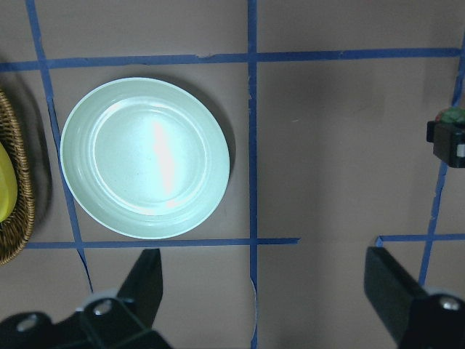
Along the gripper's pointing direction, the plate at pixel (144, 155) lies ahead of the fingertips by 257 millimetres.
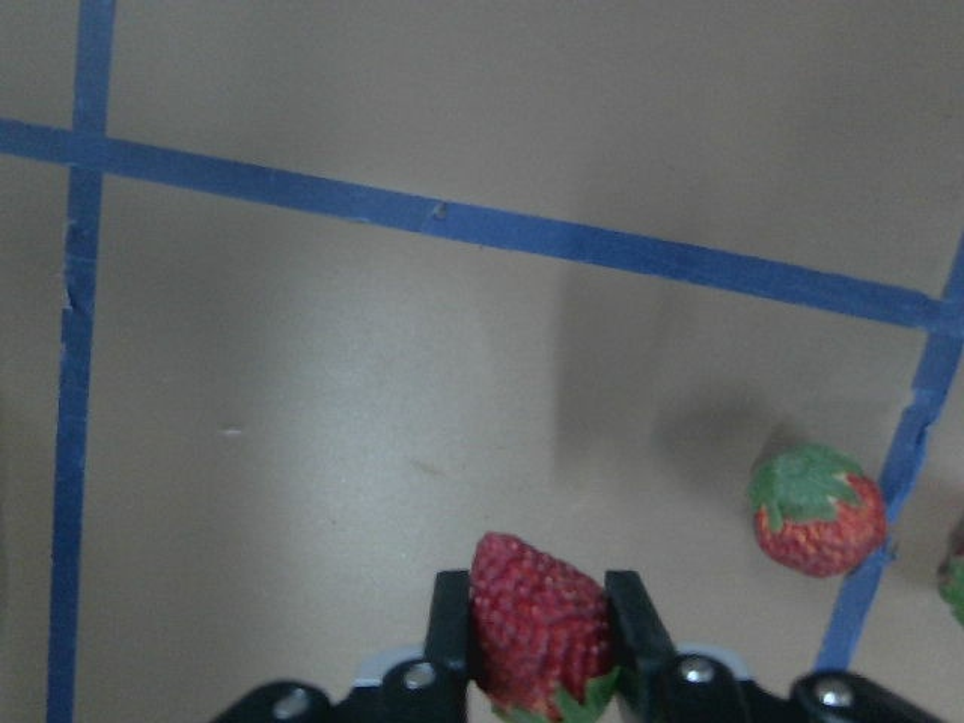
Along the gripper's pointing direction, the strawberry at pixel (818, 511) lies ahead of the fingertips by 8 millimetres.
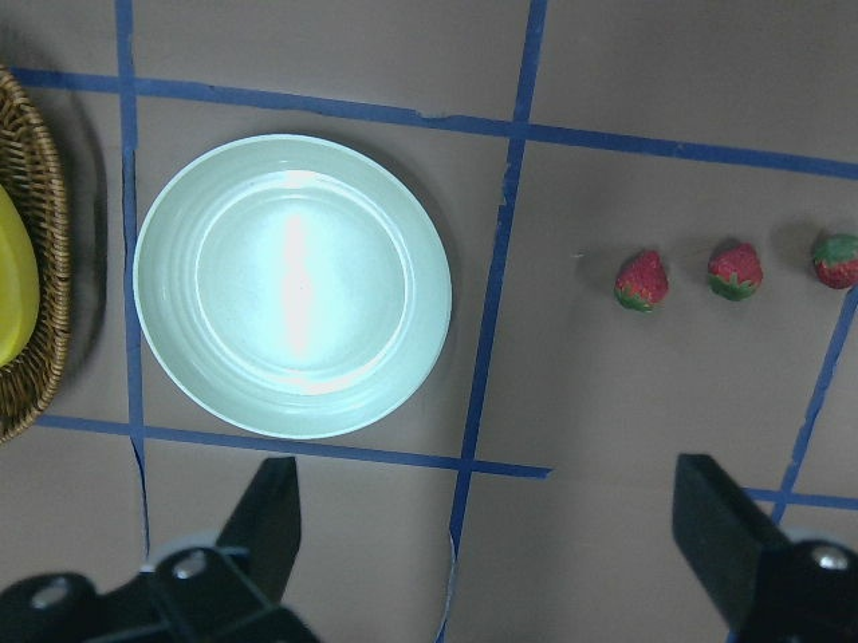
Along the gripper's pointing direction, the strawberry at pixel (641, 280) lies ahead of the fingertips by 236 millimetres.
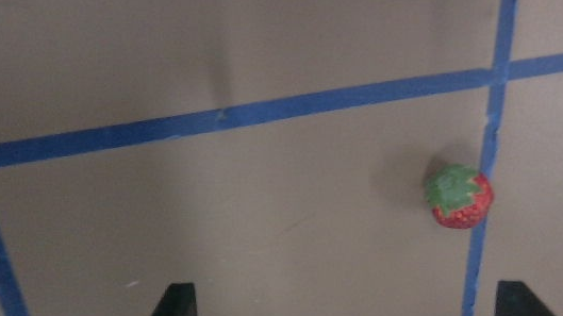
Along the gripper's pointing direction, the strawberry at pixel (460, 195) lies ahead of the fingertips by 82 millimetres.
